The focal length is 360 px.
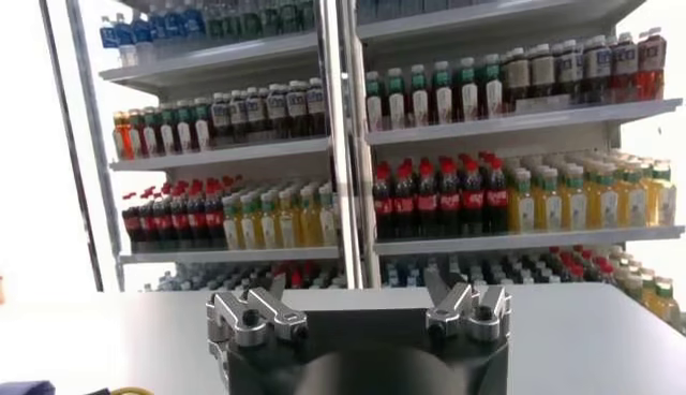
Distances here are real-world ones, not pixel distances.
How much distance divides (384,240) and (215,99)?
2.520 feet

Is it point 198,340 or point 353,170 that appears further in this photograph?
point 353,170

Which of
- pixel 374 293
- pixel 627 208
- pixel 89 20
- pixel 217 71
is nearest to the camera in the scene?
pixel 374 293

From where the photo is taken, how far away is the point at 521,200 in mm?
1058

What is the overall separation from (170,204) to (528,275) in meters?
1.257

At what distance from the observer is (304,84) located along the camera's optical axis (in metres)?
1.193

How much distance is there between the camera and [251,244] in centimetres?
125.6

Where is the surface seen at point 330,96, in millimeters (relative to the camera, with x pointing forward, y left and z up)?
(1012, 47, 300)

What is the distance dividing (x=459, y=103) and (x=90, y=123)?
2.057 m

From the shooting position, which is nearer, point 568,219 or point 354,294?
point 354,294

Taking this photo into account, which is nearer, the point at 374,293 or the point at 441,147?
the point at 374,293

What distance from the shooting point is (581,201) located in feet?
3.365

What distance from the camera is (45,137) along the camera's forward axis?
2125mm

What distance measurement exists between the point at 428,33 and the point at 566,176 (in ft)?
2.033

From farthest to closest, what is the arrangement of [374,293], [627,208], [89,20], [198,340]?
[89,20] > [627,208] > [374,293] > [198,340]

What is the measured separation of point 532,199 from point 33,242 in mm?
2850

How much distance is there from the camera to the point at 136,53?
132.8cm

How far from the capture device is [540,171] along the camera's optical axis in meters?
1.060

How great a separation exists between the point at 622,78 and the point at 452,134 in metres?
0.487

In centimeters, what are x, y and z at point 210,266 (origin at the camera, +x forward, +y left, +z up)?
(150.5, 57.9, -27.5)

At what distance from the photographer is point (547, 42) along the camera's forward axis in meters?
1.302

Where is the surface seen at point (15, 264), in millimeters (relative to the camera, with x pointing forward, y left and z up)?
(2318, 2176, -411)

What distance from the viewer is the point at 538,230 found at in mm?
1071
